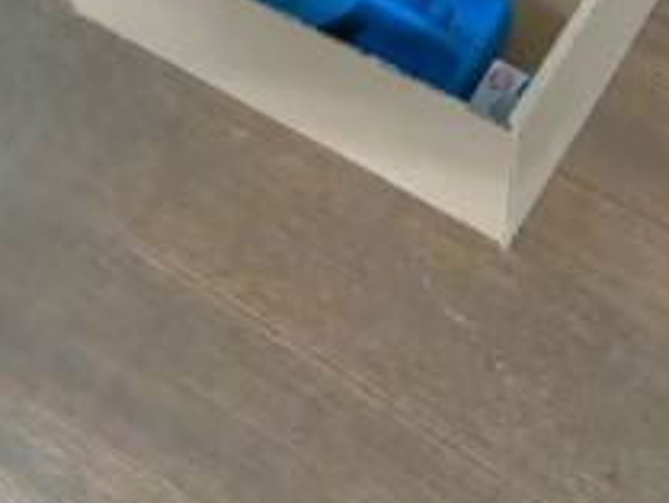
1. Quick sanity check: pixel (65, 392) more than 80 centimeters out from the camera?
No
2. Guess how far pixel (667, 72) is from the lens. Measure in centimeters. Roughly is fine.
37 centimeters
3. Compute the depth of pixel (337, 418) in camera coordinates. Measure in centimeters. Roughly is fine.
35 centimeters
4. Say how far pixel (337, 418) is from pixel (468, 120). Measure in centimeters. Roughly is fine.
13 centimeters
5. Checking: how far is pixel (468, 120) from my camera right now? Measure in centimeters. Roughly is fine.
27 centimeters
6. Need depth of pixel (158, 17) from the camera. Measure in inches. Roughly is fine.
14 inches
